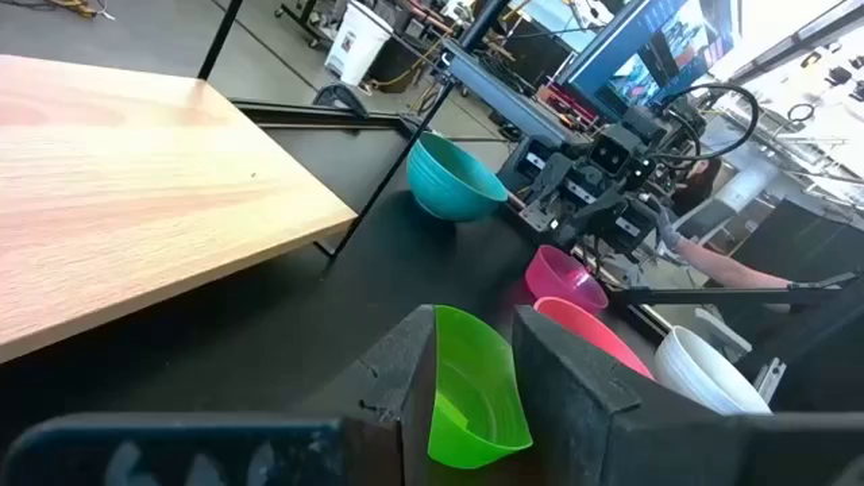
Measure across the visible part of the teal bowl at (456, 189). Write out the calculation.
True span ≈ 12.9 cm
Opposite edges: (409, 154), (490, 212)
Span in the image = √((490 − 409)² + (212 − 154)²) = 100 px
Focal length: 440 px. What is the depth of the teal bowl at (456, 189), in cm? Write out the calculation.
Depth = focal length × true span ÷ span in the image = 440 × 12.9 ÷ 100 = 56.8 cm
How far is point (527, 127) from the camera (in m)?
1.15
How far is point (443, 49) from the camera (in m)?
1.23
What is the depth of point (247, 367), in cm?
25.9
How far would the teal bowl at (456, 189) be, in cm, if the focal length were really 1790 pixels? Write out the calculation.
Depth = focal length × true span ÷ span in the image = 1790 × 12.9 ÷ 100 = 230.9 cm
